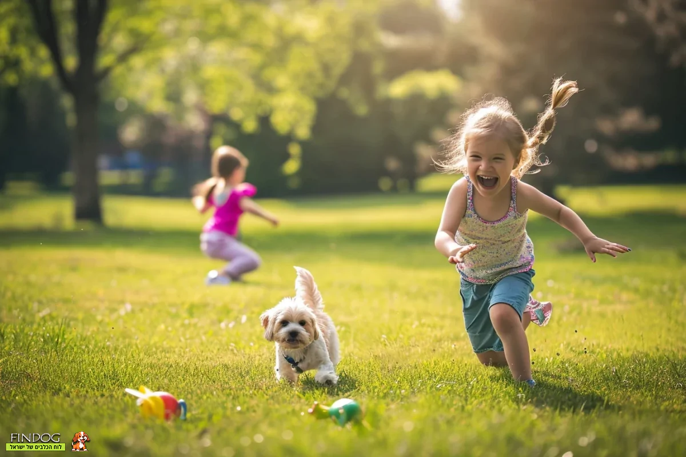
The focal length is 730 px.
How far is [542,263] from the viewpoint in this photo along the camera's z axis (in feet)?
46.1

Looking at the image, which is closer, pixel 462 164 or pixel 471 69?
pixel 462 164

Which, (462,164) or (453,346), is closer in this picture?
(462,164)

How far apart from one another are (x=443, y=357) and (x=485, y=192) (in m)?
1.53

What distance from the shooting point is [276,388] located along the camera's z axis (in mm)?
4879

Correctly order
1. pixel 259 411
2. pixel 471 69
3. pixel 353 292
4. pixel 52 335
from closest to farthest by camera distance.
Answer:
pixel 259 411 < pixel 52 335 < pixel 353 292 < pixel 471 69

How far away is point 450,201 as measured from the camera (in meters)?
5.35

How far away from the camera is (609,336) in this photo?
7027 mm

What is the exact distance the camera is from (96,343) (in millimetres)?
6418

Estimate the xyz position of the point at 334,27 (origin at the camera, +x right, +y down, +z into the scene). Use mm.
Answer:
(-286, -6495, 23656)

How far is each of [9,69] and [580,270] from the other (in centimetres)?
2137

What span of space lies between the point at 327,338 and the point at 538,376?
5.12 feet

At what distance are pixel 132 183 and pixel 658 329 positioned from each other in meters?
53.9

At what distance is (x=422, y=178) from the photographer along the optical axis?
5366 cm

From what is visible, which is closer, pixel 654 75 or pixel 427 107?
pixel 654 75

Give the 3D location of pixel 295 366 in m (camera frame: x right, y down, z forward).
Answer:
(-0.34, 0.97, 5.16)

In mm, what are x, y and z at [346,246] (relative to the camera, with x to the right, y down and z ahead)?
(92, 447, 18203)

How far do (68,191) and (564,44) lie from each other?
36.1 metres

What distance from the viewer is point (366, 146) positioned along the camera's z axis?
141 feet

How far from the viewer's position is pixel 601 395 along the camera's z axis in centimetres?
469

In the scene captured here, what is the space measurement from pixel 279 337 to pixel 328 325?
646 mm

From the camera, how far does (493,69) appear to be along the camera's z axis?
989 inches

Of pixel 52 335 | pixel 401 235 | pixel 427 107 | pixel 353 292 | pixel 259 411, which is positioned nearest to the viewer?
pixel 259 411
